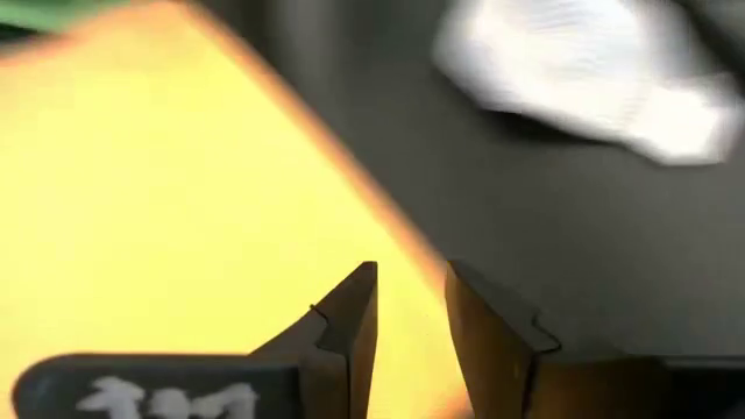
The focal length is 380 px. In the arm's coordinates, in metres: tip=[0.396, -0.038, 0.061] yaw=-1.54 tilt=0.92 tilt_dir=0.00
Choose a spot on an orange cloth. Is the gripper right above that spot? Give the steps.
Orange cloth: pixel (194, 213)
Going straight down, the gripper lands at: (392, 335)
Offset right in the picture ≈ -0.098 m
Offset up in the picture ≈ 0.058 m
Picture right, in the arm's axes = (cos(yaw), sin(yaw)) = (cos(-1.54), sin(-1.54)) = (0.031, -1.000)
Picture up, in the arm's axes = (-sin(yaw), cos(yaw)) = (1.000, 0.031)
Move = offset right × picture right + offset up × picture up = -0.098 × (0.031, -1.000) + 0.058 × (1.000, 0.031) = (0.055, 0.100) m
Goal = tip + move = (0.396, -0.038) + (0.055, 0.100) = (0.451, 0.062) m
Distance to move = √(0.055² + 0.100²) = 0.114 m
Lined up (within 0.02 m)? 0.114 ≥ 0.02, so no
